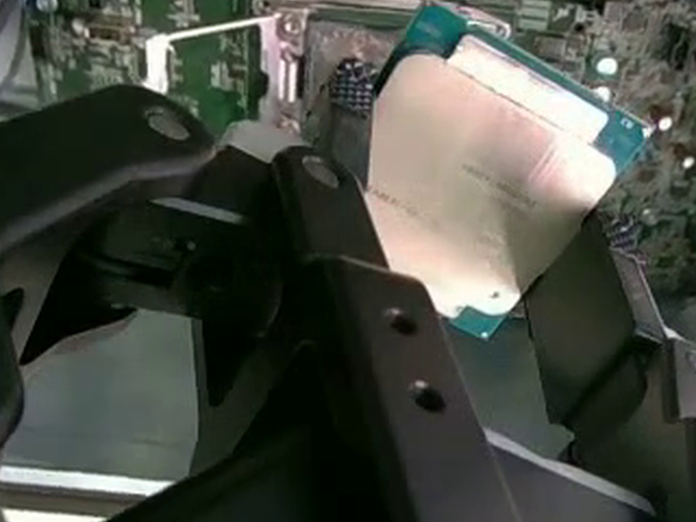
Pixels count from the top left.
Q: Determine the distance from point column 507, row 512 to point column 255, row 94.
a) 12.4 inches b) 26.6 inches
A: a)
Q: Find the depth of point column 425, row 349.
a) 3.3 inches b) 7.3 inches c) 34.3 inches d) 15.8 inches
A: a)
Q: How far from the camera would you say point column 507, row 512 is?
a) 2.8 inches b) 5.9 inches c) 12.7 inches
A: a)
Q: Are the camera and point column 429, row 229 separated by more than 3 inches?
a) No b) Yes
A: b)
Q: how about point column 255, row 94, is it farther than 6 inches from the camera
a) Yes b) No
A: a)
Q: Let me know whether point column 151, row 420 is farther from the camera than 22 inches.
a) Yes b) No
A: b)
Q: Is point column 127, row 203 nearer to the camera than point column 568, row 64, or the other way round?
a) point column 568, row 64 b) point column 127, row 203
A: b)
